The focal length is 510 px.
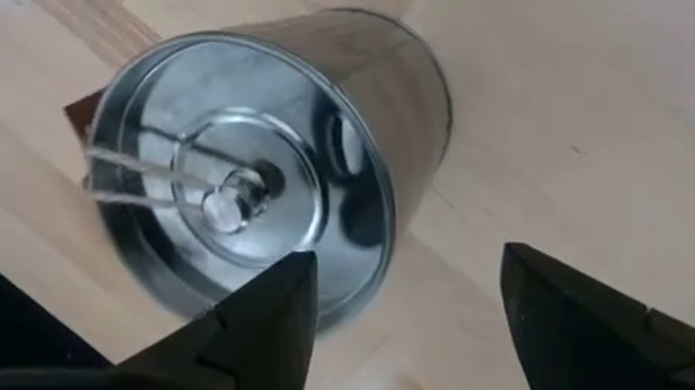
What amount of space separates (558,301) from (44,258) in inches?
11.18

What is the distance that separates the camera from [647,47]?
0.501 feet

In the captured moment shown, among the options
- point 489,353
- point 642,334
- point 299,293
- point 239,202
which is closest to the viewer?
point 642,334

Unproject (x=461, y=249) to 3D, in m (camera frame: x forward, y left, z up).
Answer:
(0.200, -0.045, -0.021)

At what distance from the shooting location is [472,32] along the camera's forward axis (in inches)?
6.56

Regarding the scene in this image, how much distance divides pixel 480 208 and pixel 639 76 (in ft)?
0.226

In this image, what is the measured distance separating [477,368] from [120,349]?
198mm

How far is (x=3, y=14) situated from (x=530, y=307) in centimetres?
25.1

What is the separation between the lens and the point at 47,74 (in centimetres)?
23.1

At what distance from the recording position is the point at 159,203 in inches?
4.54

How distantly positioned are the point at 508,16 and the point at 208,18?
112mm

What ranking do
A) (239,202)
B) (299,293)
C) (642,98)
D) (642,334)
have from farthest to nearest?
(642,98) → (239,202) → (299,293) → (642,334)

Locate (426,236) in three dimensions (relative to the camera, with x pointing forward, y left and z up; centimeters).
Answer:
(20.2, -3.1, -1.6)

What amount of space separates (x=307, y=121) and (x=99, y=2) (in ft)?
0.507

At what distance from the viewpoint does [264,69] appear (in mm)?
101

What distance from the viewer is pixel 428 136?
145mm

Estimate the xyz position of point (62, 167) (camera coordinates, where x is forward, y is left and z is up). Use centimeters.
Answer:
(25.1, 14.0, 1.4)

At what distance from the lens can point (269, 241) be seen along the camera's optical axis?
4.57 inches

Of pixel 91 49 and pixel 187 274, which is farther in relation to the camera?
pixel 91 49

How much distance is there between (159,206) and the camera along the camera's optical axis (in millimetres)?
122

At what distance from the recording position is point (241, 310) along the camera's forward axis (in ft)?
0.244

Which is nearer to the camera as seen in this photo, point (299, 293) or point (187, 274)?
point (299, 293)

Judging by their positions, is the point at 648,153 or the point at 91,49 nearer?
the point at 648,153
